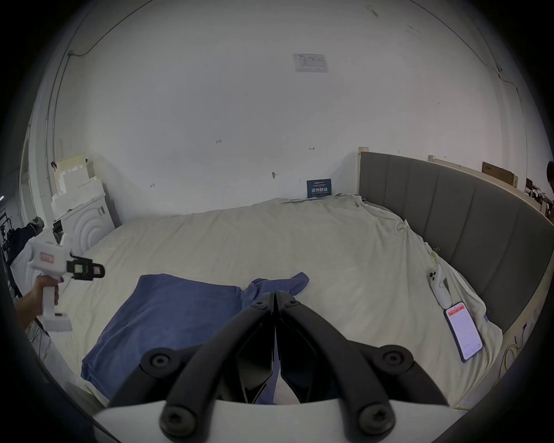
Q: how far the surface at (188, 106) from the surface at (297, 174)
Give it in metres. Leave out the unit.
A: 0.92
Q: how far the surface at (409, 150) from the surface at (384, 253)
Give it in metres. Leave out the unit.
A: 1.15
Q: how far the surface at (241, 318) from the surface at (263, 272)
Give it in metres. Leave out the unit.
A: 0.42
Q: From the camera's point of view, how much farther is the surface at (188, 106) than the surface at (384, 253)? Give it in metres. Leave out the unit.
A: 0.38
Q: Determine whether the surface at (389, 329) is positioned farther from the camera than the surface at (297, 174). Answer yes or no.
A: No
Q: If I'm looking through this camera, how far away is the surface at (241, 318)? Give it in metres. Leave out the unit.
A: 0.07
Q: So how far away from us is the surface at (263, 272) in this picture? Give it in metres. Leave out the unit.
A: 0.48
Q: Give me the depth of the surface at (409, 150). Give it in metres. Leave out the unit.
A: 0.98
